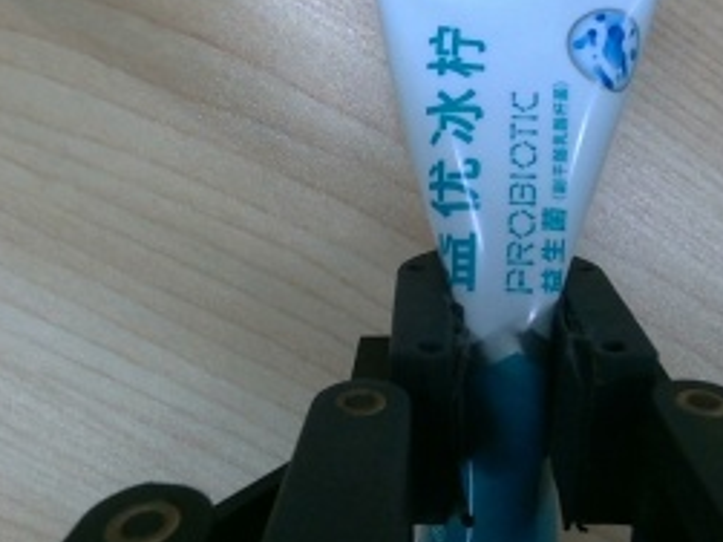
(1) The spot at column 522, row 301 — depth? (in m) No need to be exact.
Solution: 0.09
(2) How far is the spot at column 445, row 246 from where the picture was taken? (in m) No need to be exact.
Solution: 0.09
(3) hey which is further back, the spot at column 344, row 494 or the spot at column 494, row 15
Solution: spot at column 494, row 15
(4) How do the spot at column 658, row 24 and the spot at column 459, row 209 compare, which is closer to the camera?
Solution: spot at column 459, row 209
